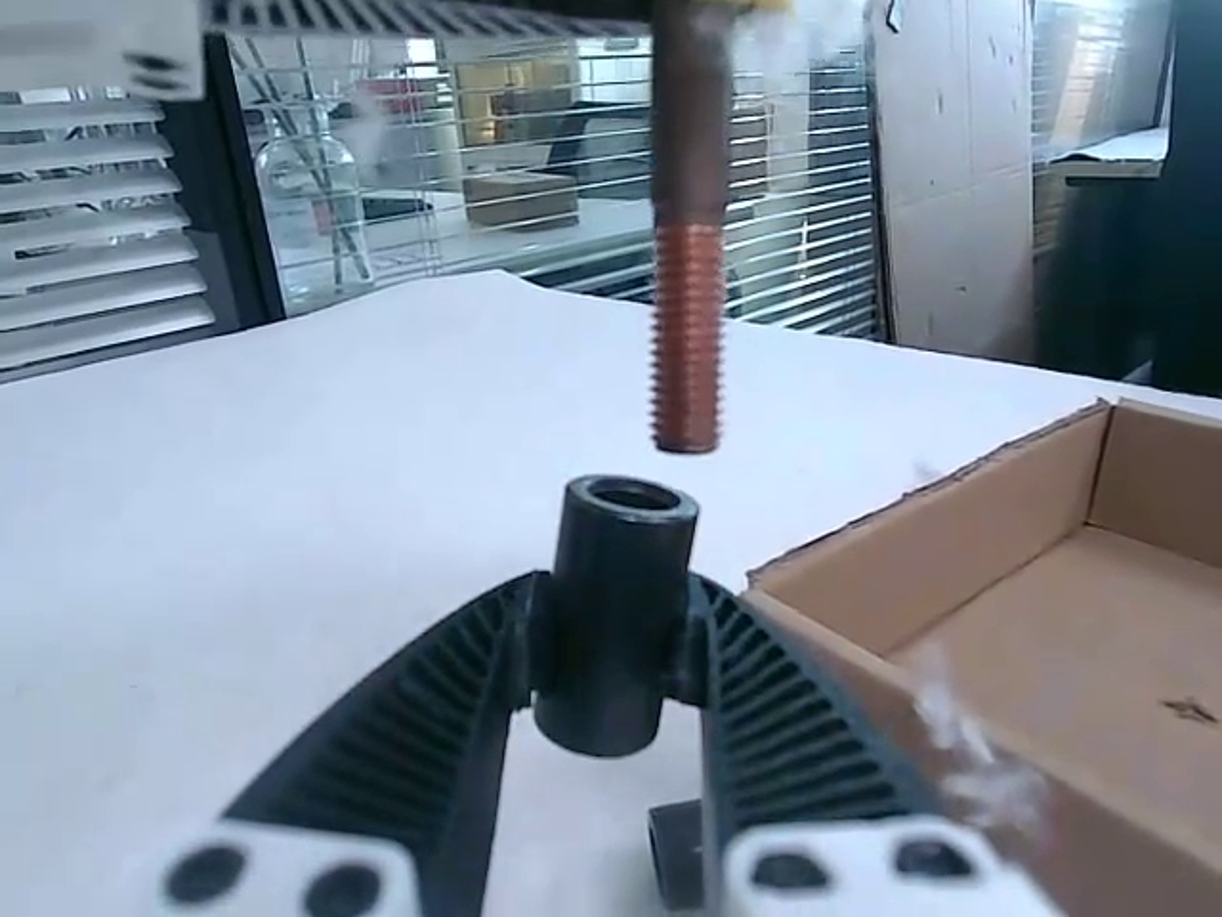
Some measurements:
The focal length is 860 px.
### What is the depth value of the black sleeve located at x=615, y=608? In centimeters, please. No need to be exact. Digits only.
11

### Any idea how wide the black sleeve located at x=615, y=608 is? In centimeters, please. No need to be exact. Digits only.
2

### Determine the length of the black sleeve located at x=615, y=608. In centimeters, please. No need to be exact. Digits only.
4

